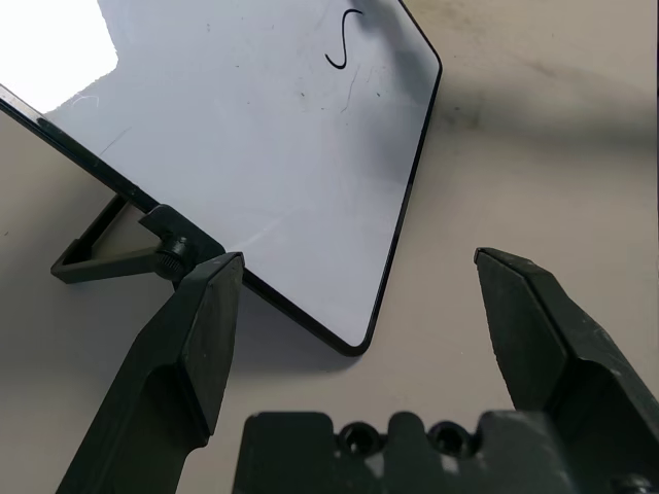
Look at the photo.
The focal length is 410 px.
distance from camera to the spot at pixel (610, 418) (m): 0.071
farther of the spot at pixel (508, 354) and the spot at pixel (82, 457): spot at pixel (508, 354)
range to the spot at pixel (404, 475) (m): 0.051
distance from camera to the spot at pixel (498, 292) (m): 0.104
